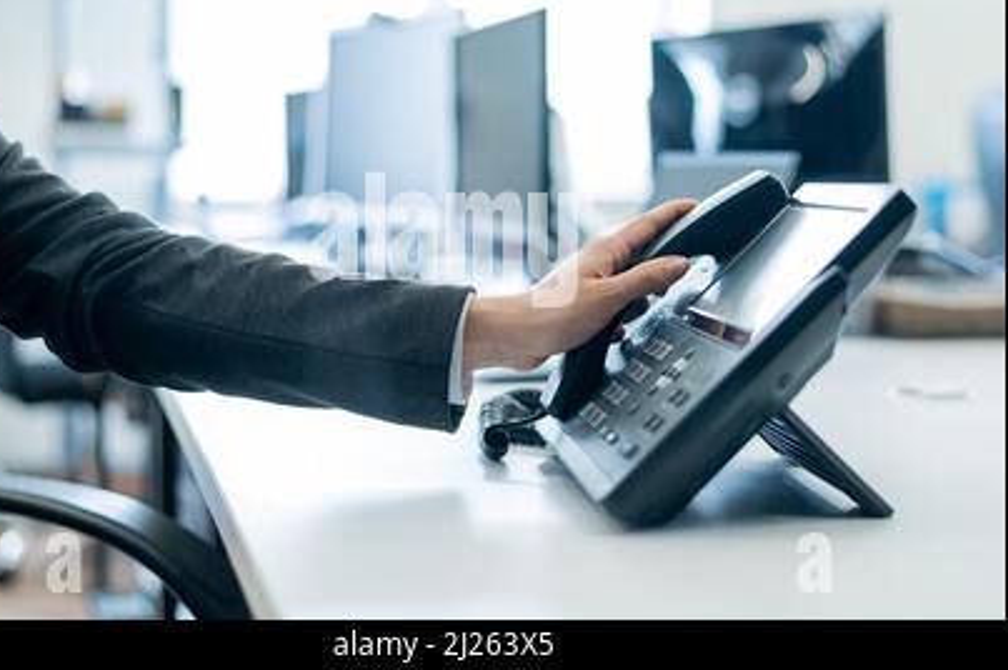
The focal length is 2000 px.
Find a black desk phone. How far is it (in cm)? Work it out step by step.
Position in the image: (716, 348)
Edge pixels: (576, 478), (896, 188)
Span in the image = √((896 − 576)² + (478 − 188)²) = 432 px
Physical span ≈ 24.4 cm
Depth = focal length × physical span / span in the image = 2000 × 24.4 / 432 = 113.0 cm
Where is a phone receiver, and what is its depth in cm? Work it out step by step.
Position in the image: (684, 241)
Edge pixels: (546, 406), (769, 173)
Span in the image = √((769 − 546)² + (406 − 173)²) = 323 px
Physical span ≈ 19.8 cm
Depth = focal length × physical span / span in the image = 2000 × 19.8 / 323 = 122.6 cm
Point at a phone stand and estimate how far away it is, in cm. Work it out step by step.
Position in the image: (821, 461)
Edge pixels: (769, 421), (889, 516)
Span in the image = √((889 − 769)² + (516 − 421)²) = 153 px
Physical span ≈ 8.9 cm
Depth = focal length × physical span / span in the image = 2000 × 8.9 / 153 = 116.3 cm
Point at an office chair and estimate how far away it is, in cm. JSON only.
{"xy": [116, 531], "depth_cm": 132.6}
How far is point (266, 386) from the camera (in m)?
1.287
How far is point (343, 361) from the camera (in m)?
1.254
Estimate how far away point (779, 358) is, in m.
1.065
